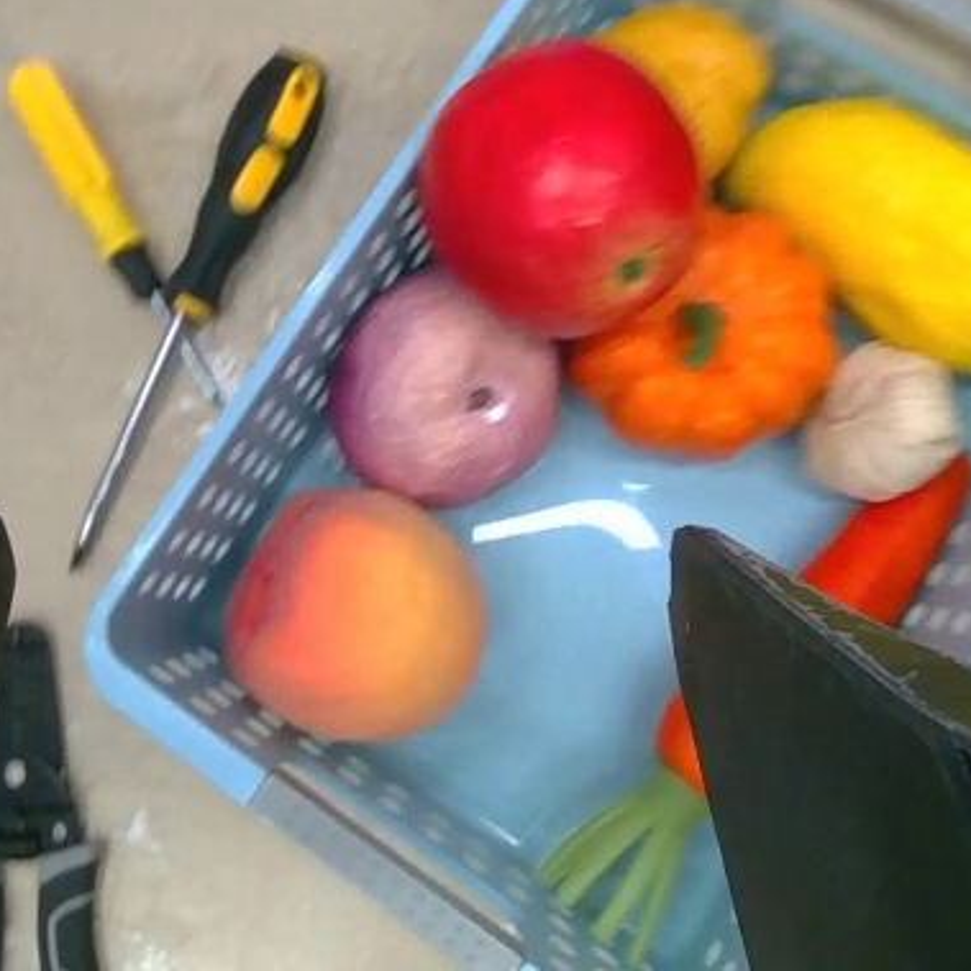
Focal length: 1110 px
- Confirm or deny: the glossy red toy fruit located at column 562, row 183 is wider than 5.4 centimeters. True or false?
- True
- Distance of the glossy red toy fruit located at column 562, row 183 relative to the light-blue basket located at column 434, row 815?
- Estimated: 19.8 centimeters.
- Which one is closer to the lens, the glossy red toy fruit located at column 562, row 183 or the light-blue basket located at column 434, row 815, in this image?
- The glossy red toy fruit sits closer.
